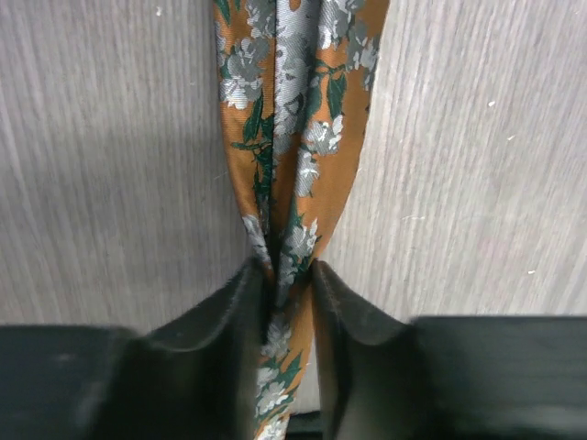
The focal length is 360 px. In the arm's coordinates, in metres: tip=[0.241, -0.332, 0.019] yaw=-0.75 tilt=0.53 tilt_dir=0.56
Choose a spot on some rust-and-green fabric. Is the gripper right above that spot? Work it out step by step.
Rust-and-green fabric: pixel (296, 60)
Spot straight below the gripper: (286, 266)
Error right in the picture ≈ 0.002 m
Error up in the picture ≈ 0.077 m
Picture right, in the arm's axes = (cos(yaw), sin(yaw)) = (cos(-0.75), sin(-0.75)) = (0.732, -0.682)
Picture up, in the arm's axes = (-sin(yaw), cos(yaw)) = (0.682, 0.732)
Move = error right * picture right + error up * picture up = 0.002 * (0.732, -0.682) + 0.077 * (0.682, 0.732) = (0.054, 0.055) m
Goal = tip + move = (0.241, -0.332) + (0.054, 0.055) = (0.295, -0.277) m
Length of the move = sqrt(0.054^2 + 0.055^2) = 0.077 m
Lined up (within 0.02 m)? 0.077 >= 0.02, so no
